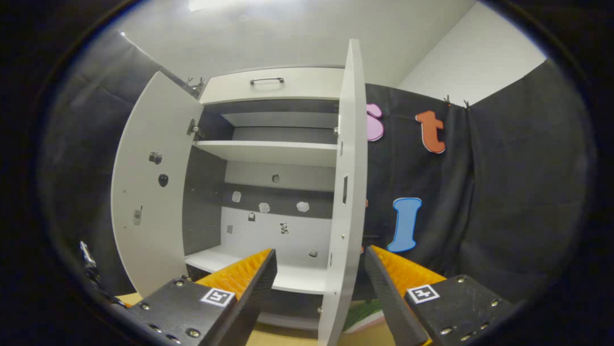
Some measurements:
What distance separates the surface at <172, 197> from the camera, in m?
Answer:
Around 0.375m
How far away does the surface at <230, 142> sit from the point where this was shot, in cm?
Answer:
Around 45.7cm
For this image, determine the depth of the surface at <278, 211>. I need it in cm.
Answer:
Around 69.5cm
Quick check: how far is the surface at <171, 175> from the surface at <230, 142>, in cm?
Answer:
Around 19.2cm
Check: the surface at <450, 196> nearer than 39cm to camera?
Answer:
No
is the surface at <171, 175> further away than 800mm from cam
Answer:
No
